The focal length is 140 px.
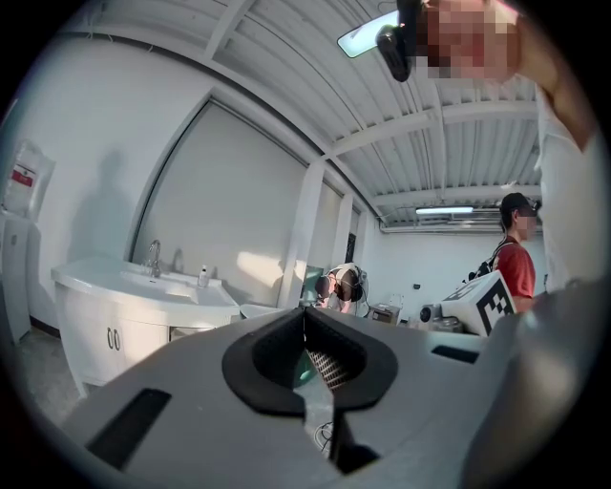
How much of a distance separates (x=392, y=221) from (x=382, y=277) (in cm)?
156.3

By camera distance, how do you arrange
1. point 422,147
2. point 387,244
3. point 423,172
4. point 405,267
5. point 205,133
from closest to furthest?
1. point 205,133
2. point 422,147
3. point 423,172
4. point 405,267
5. point 387,244

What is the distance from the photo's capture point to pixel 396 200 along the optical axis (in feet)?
7.85

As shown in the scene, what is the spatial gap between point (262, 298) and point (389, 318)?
195.5 centimetres

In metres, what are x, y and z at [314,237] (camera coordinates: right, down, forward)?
(0.163, -0.067, 2.015)

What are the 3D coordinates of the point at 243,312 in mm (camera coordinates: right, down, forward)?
(-390, 469, 858)

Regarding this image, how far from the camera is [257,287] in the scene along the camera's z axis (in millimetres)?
1398

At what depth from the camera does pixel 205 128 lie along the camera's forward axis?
3.122 feet

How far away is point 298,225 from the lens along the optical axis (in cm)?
170.0

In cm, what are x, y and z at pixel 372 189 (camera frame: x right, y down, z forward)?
(135.1, -101.8, 253.5)

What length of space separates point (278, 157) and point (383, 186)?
77.24 inches

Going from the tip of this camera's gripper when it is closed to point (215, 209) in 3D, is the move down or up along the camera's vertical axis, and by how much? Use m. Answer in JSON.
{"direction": "up", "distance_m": 0.330}

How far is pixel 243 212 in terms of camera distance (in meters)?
1.29

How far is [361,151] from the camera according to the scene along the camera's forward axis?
1736 mm

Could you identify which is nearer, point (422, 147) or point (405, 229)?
point (422, 147)

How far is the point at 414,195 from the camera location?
2155 millimetres

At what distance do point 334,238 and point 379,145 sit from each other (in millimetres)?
1515

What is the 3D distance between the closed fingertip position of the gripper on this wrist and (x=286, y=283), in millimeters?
1539

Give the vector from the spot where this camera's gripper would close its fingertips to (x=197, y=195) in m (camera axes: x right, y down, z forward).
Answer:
(-0.867, -0.434, 0.877)

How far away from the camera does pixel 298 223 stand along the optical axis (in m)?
1.71

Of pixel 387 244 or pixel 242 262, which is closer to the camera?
pixel 242 262

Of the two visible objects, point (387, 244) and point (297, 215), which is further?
point (387, 244)

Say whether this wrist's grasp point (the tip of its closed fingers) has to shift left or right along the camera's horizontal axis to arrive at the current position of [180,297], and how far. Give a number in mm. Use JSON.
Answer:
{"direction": "left", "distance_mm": 767}

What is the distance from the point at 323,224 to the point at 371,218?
1.56m

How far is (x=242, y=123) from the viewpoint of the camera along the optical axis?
3.921 feet

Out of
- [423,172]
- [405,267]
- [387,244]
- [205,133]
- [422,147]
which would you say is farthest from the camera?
[387,244]

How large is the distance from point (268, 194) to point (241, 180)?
0.33 metres
